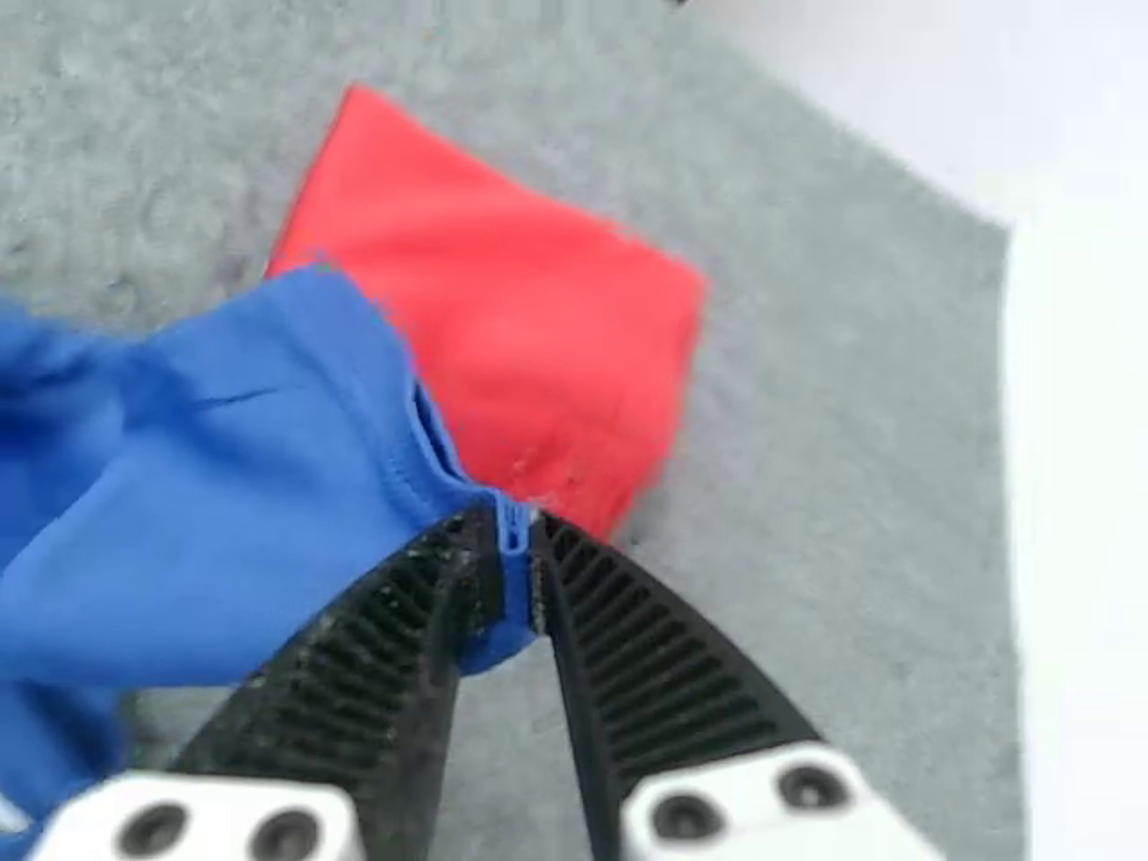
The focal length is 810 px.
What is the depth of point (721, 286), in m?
0.401
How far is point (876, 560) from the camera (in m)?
0.414
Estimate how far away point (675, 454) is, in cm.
36.5
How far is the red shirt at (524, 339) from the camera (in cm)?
29.1
